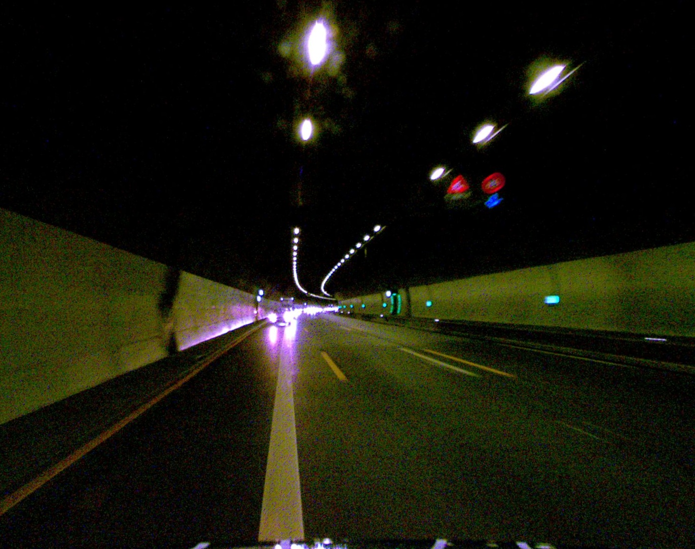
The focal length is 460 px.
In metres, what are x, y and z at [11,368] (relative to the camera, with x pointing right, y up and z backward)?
(-4.98, -1.39, -6.12)

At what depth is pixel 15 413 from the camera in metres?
5.92

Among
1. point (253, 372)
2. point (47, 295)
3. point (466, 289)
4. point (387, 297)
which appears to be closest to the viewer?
point (47, 295)

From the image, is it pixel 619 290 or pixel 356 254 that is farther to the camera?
pixel 356 254

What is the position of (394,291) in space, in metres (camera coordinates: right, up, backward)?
(5.25, -2.24, -58.24)

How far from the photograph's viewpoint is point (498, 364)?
1199 cm

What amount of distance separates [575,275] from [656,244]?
4.90 metres

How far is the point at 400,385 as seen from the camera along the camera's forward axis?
29.9ft

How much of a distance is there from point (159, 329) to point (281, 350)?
4.71m

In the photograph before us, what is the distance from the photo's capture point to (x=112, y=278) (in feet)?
33.3

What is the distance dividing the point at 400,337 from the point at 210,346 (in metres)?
8.60

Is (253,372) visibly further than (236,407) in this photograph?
Yes

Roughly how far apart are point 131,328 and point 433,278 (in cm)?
3225

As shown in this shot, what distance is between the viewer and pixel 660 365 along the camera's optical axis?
9858 millimetres

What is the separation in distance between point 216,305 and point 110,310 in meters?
15.6

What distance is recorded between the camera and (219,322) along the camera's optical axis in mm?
25811

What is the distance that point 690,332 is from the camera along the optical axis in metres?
15.9

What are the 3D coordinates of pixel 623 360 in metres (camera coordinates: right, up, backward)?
(5.86, -1.92, -10.79)

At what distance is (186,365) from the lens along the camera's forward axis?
1249 cm

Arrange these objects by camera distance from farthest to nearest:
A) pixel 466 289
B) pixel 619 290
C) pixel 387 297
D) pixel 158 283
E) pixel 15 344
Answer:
pixel 387 297, pixel 466 289, pixel 619 290, pixel 158 283, pixel 15 344

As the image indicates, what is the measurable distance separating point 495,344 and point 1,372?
15037mm

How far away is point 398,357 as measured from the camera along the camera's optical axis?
1386 centimetres

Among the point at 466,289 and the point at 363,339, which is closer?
the point at 363,339
